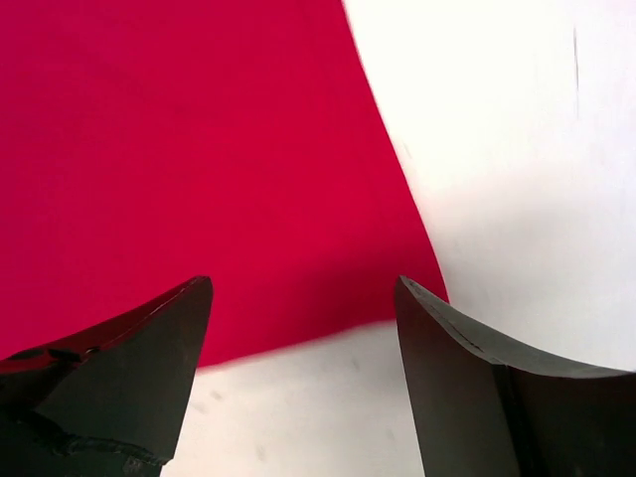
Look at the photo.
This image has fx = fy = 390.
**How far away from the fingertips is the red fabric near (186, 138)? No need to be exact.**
About 15 cm.

